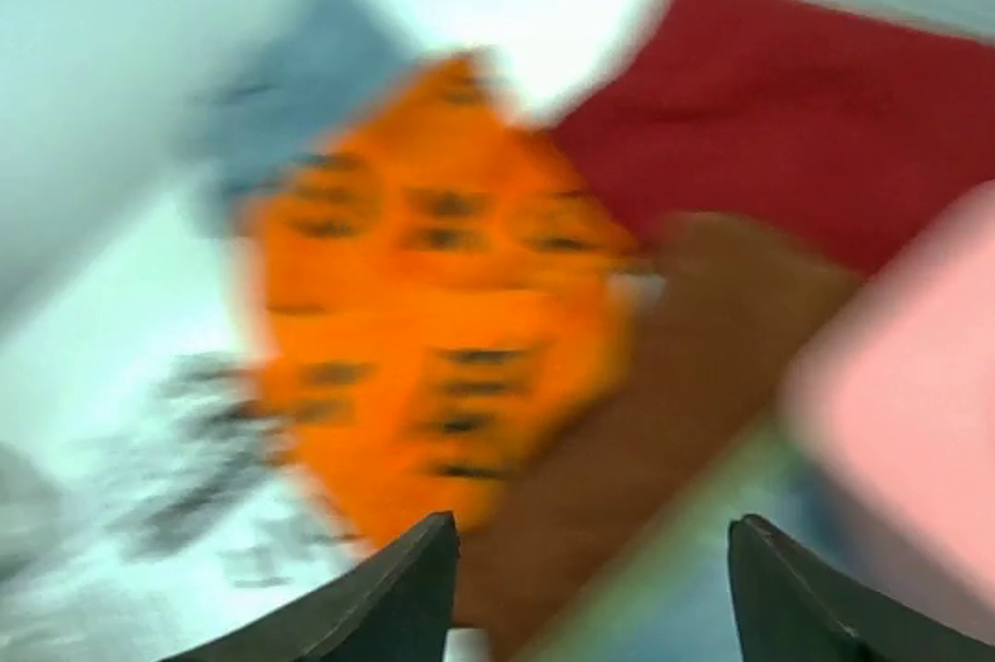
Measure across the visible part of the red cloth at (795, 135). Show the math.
Real span ~ 25.3 cm
Edge pixels: (600, 88), (981, 181)
Apparent span = sqrt((981 - 600)**2 + (181 - 88)**2) = 392 px
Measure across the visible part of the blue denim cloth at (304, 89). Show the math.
Real span ~ 20.1 cm
Edge pixels: (209, 185), (375, 19)
Apparent span = sqrt((375 - 209)**2 + (185 - 19)**2) = 235 px
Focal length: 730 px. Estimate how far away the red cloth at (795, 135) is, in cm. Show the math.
Distance = focal length * real span / apparent span = 730 * 25.3 / 392 = 47.1 cm
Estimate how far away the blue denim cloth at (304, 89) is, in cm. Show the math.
Distance = focal length * real span / apparent span = 730 * 20.1 / 235 = 62.4 cm
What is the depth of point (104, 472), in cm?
49.8
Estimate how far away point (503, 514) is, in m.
0.382
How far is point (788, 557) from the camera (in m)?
0.115
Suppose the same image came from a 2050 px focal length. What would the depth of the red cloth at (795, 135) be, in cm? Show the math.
Distance = focal length * real span / apparent span = 2050 * 25.3 / 392 = 132.3 cm
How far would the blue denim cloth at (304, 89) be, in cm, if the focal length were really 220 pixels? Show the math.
Distance = focal length * real span / apparent span = 220 * 20.1 / 235 = 18.8 cm
